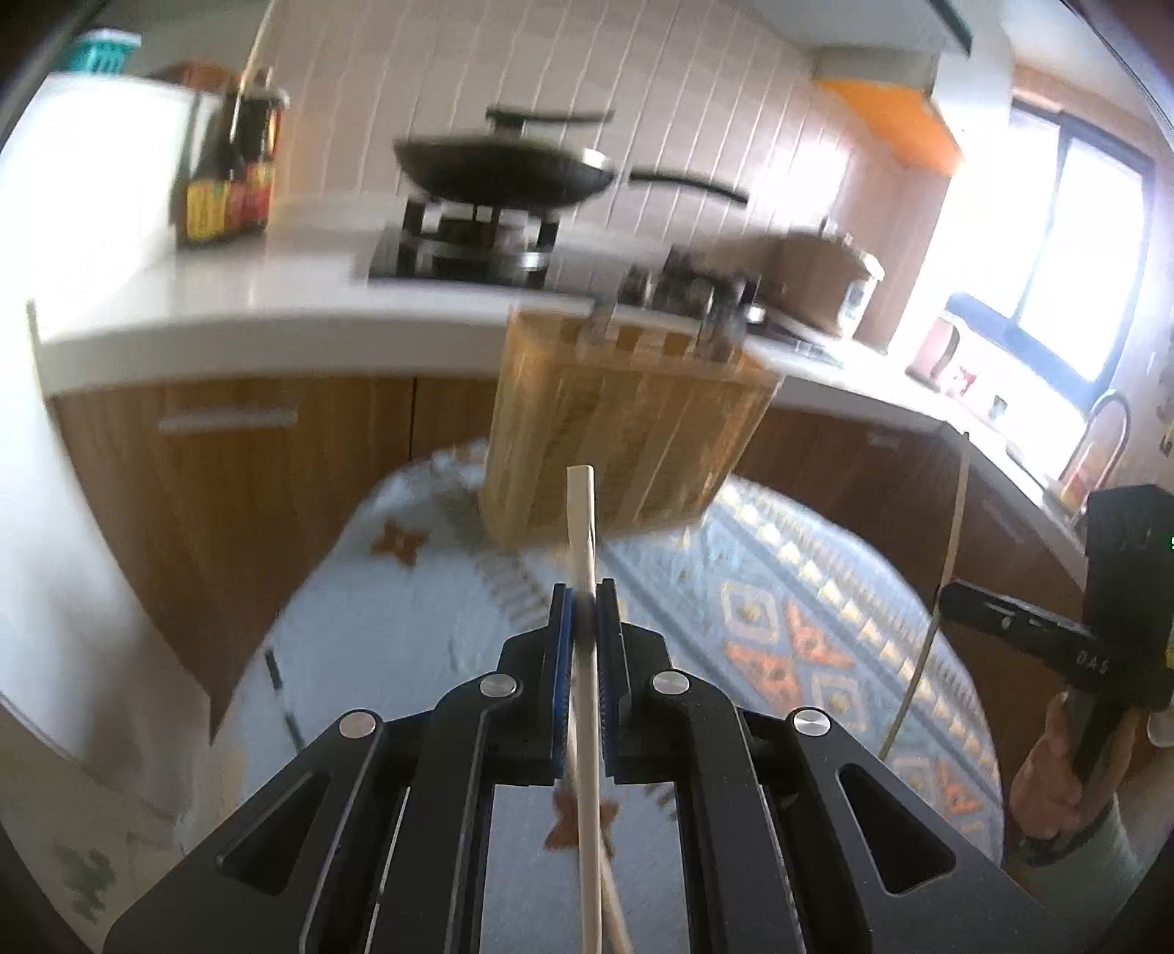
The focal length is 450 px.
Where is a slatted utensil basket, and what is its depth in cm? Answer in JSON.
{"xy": [662, 422], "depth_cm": 27.2}
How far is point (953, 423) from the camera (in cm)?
78.0
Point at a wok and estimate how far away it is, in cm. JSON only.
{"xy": [503, 170], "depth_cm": 41.4}
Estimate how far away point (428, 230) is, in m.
0.53
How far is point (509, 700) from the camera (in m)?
0.07
